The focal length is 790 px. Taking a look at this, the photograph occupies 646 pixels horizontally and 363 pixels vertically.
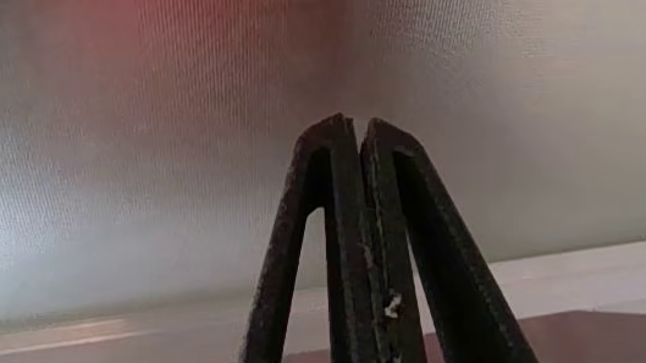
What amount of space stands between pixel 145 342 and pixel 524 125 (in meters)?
0.182

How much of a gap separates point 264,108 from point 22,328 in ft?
0.520

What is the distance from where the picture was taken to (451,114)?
0.951ft

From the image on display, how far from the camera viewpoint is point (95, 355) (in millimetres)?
337

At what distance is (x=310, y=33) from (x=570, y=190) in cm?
12.3

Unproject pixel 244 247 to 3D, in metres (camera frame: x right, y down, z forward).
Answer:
(-0.033, 0.027, 0.328)

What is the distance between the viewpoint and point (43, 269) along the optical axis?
32.6cm

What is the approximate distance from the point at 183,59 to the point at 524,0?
120 millimetres

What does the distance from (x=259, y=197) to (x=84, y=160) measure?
68mm

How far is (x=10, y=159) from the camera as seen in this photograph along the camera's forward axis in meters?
0.284

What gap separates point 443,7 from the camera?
276 millimetres

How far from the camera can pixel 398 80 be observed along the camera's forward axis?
280mm

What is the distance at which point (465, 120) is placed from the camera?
0.959ft

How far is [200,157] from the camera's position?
29.4 centimetres

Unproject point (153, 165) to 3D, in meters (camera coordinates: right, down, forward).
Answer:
(-0.064, -0.006, 0.295)

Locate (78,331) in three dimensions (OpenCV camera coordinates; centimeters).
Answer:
(-10.7, 6.6, 34.3)

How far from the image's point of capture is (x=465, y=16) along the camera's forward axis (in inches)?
10.99
